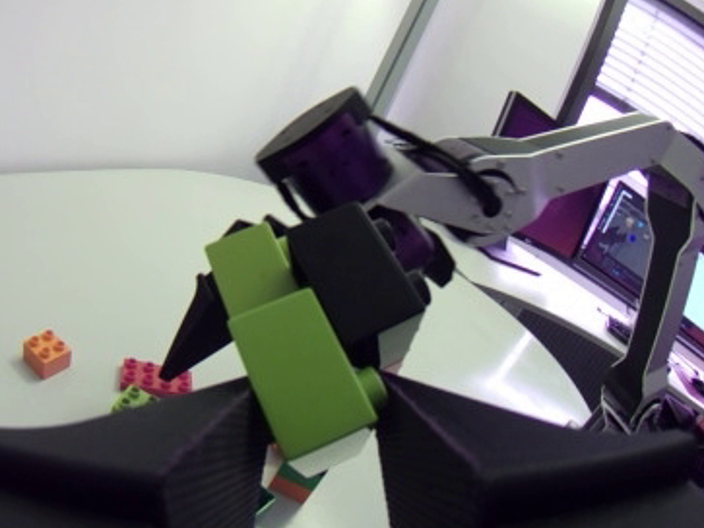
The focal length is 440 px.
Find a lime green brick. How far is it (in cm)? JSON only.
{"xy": [322, 396], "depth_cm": 8.4}
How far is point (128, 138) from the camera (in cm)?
77.2
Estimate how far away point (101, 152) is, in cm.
73.3
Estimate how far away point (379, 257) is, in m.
0.101
